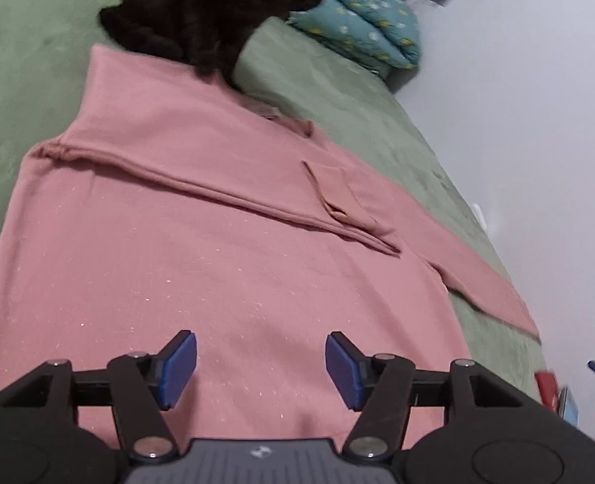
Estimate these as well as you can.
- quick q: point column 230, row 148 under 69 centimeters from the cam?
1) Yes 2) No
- 1)
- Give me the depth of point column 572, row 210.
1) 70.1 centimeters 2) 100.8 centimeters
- 1)
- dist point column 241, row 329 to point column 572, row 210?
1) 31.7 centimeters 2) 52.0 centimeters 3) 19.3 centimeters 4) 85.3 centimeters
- 4)
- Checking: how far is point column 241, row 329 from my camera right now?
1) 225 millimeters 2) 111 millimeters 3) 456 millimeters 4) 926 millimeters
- 1)
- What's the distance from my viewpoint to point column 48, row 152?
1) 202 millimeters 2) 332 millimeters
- 1)
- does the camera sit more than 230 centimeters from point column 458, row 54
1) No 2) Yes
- 1)
